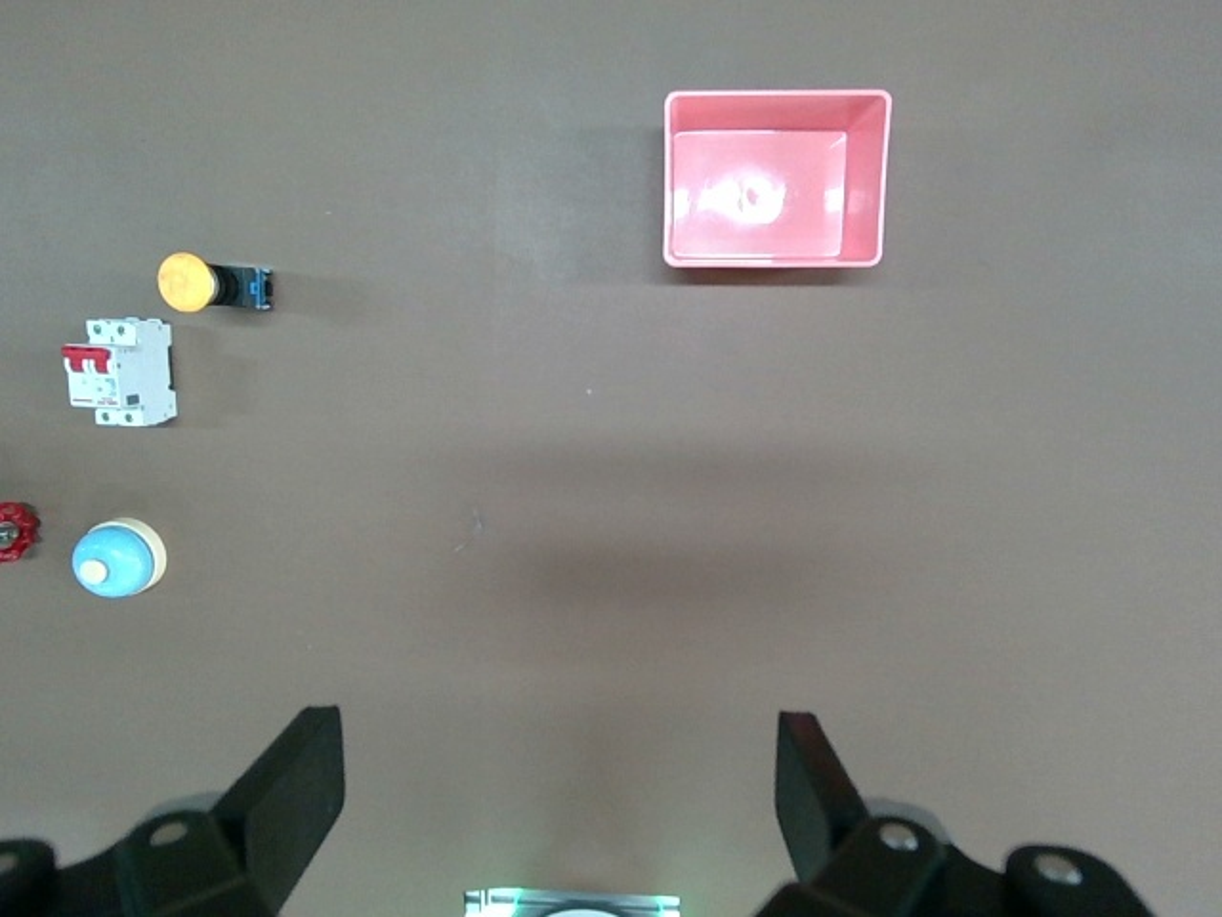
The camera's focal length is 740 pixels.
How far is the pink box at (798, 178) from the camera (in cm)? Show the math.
Physical span ≈ 15.4 cm
Opposite edges: (667, 178), (884, 178)
Apparent span = 884 - 667 = 217 px
Depth = focal length · physical span / apparent span = 740 · 15.4 / 217 = 52.5 cm
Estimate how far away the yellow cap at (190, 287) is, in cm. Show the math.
Physical span ≈ 4.0 cm
Opposite edges: (164, 261), (207, 304)
Apparent span = √((207 - 164)² + (304 - 261)²) = 61 px
Depth = focal length · physical span / apparent span = 740 · 4.0 / 61 = 48.5 cm
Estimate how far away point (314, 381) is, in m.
0.584
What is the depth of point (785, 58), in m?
0.529
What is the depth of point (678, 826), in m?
0.655
